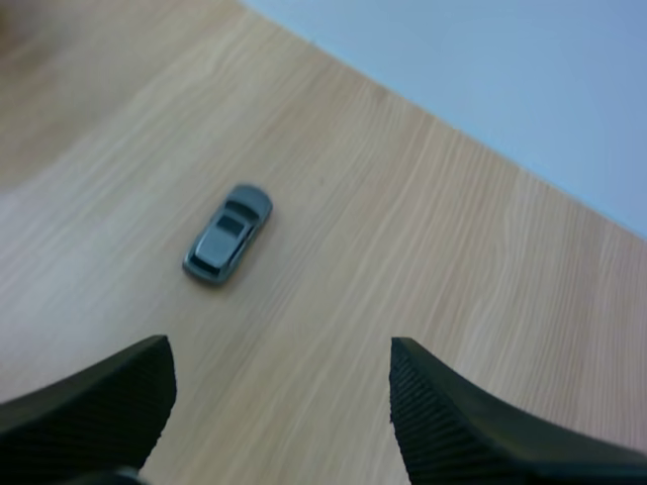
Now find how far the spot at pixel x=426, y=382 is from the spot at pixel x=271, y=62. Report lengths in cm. 29.0
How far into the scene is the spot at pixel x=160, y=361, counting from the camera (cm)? 10.8
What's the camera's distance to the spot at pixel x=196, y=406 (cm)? 19.2
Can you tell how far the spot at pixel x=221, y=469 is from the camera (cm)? 18.4
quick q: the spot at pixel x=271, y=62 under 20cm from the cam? No
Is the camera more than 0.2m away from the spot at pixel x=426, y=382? No
